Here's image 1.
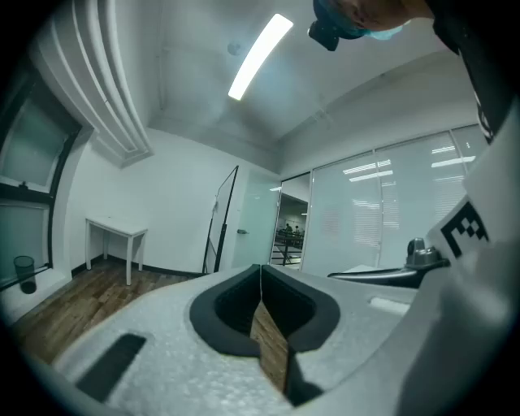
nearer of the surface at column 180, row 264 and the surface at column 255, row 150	surface at column 180, row 264
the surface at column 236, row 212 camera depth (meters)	2.40
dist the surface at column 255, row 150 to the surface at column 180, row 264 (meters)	2.92
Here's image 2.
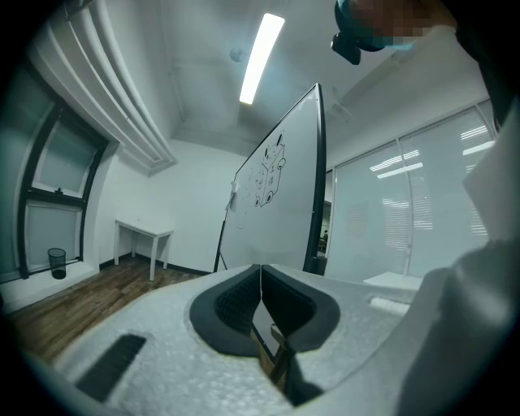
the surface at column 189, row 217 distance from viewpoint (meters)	2.10
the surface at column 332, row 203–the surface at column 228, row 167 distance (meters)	2.07
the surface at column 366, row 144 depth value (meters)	1.41
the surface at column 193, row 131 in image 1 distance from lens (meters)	2.14
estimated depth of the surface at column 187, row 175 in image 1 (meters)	2.00
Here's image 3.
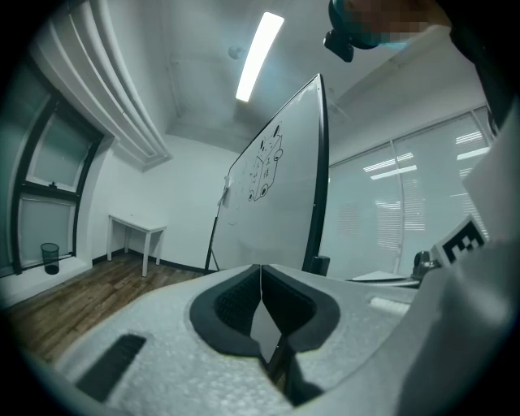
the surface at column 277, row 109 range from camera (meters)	2.15
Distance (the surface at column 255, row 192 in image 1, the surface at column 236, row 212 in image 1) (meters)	0.63
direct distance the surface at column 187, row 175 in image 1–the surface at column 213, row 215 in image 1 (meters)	0.89
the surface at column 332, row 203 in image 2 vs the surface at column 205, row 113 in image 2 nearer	surface at column 332, row 203 in image 2
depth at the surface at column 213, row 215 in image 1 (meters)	2.11
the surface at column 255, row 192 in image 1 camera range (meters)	2.64
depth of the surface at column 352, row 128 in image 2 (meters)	1.66
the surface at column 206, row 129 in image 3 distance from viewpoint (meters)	2.37
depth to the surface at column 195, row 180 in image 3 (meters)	2.16
